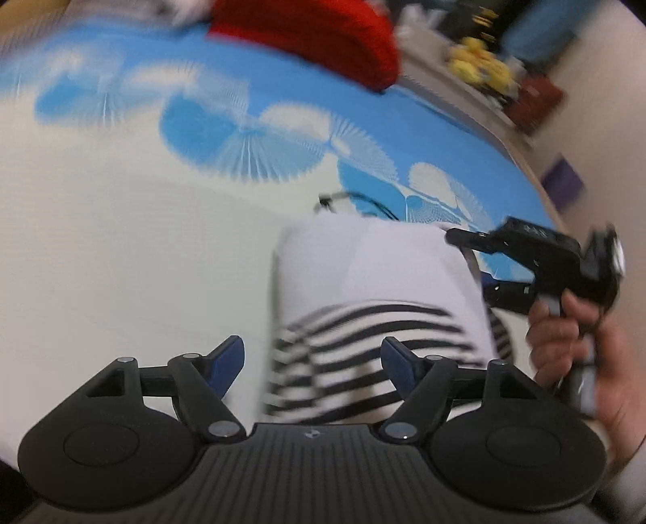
> Compared with pixel (120, 204), is pixel (334, 138) closer to the camera? Answer yes or no.
No.
> camera to pixel (77, 246) longer than camera to pixel (237, 426)? Answer yes or no.
Yes.
> Is pixel (70, 317) or pixel (203, 190) the nearer one?
pixel (70, 317)
> How far is pixel (334, 138) from pixel (301, 39) in millimetres?
418
> how about pixel (301, 39), is it farther than 300 millimeters from the camera
Answer yes or no.
Yes.
> Q: distance between pixel (237, 426) and pixel (77, 246) in millimetres?
281
